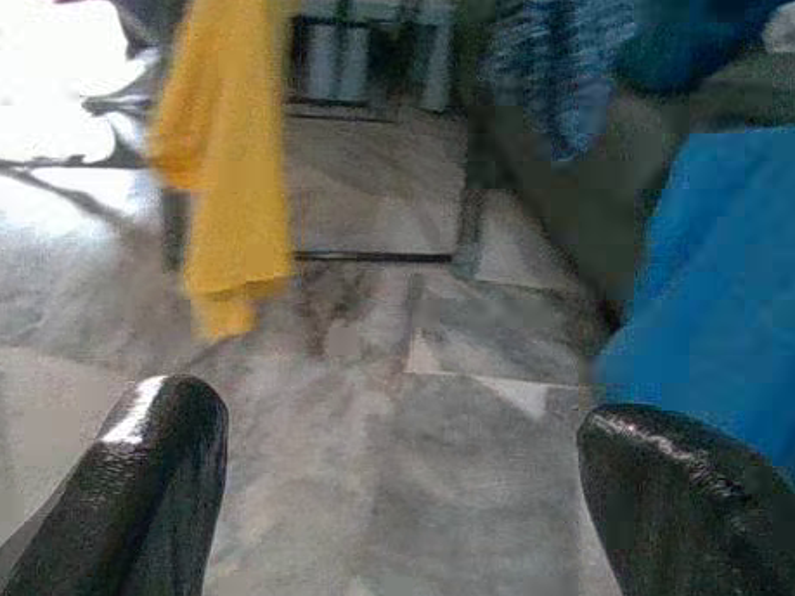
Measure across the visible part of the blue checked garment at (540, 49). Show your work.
Physical span ≈ 12.9 cm
Edge pixels: (495, 39), (611, 66)
Apparent span = √((611 - 495)² + (66 - 39)²) = 119 px
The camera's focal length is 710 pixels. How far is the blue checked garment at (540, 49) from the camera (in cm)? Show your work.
Distance = focal length · physical span / apparent span = 710 · 12.9 / 119 = 77.0 cm
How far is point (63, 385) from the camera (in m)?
1.04
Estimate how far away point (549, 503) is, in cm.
102.7
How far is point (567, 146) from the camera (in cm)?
83.2
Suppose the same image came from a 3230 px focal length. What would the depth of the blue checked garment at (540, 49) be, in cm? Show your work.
Distance = focal length · physical span / apparent span = 3230 · 12.9 / 119 = 350.1 cm
